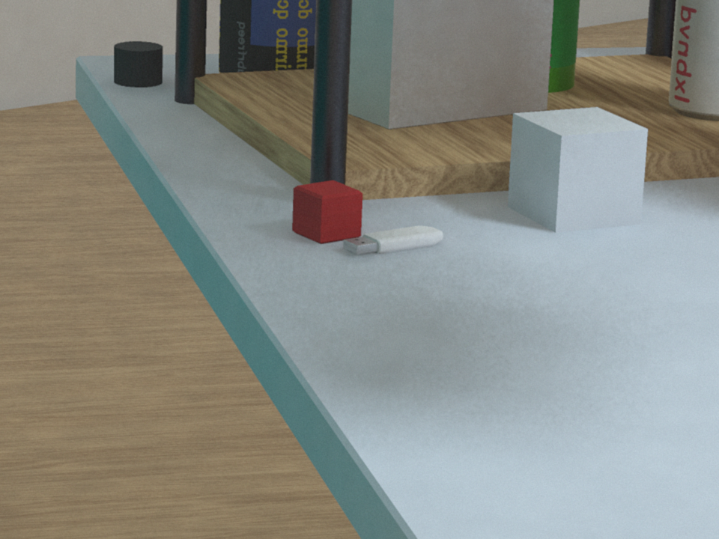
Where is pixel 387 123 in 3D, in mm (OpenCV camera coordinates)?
(16, -81, 1393)

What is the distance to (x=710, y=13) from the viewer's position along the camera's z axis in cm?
142.5

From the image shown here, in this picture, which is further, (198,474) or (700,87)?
(198,474)

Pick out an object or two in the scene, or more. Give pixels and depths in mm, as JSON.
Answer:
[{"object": "cap", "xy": [138, 64], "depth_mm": 1540}, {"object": "cube", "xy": [577, 169], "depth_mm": 1261}]

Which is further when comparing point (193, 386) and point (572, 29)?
point (193, 386)

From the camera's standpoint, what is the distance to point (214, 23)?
4478mm

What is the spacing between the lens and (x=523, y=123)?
4.218 feet

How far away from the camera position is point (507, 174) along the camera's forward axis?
4.392 ft

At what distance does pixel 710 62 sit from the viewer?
1432mm

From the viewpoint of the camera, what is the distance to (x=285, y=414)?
1068 millimetres

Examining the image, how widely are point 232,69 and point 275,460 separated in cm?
121.1

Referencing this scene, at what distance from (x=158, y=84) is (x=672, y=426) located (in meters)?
0.629

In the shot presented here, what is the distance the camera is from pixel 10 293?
3.255 metres

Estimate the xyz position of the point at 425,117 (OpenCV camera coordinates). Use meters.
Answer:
(0.037, -0.085, 1.405)

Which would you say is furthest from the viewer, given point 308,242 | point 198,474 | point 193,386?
point 193,386

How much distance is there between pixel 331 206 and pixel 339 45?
0.312 feet

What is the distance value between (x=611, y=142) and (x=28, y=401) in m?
1.692

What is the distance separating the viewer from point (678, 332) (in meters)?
1.117
